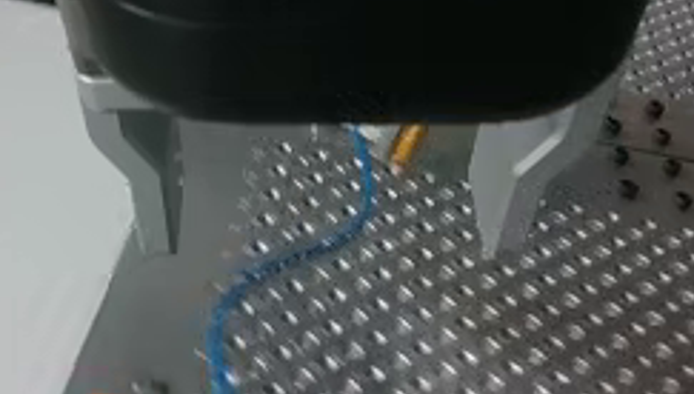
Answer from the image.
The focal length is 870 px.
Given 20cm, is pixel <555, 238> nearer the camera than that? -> no
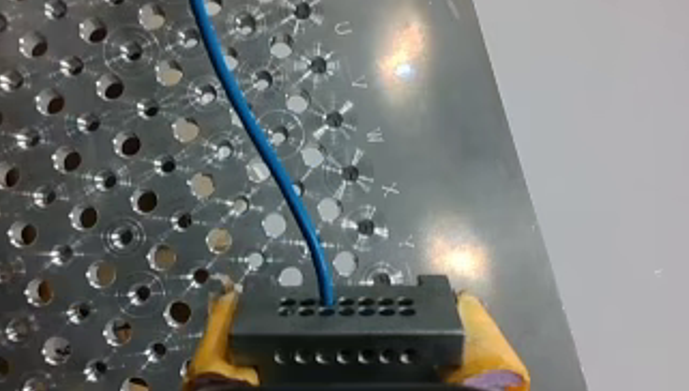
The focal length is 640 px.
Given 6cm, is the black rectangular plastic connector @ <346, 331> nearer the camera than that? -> no
